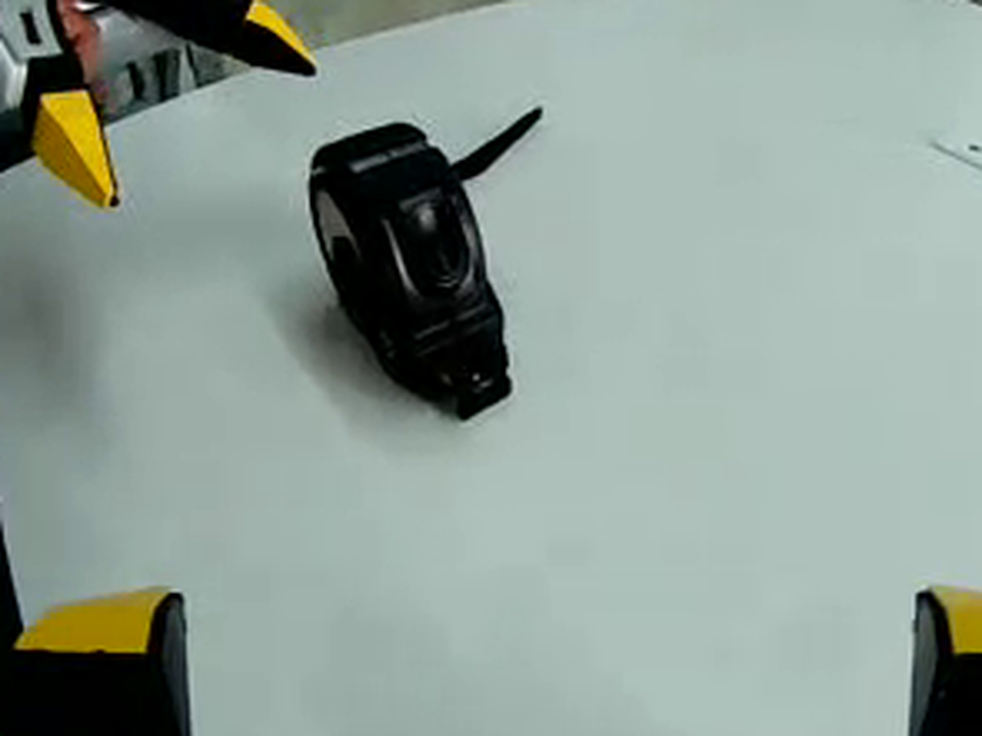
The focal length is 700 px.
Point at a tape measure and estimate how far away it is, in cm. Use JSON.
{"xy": [411, 258], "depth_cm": 23.8}
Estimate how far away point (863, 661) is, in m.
0.176
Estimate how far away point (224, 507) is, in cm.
21.8
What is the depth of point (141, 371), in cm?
26.8
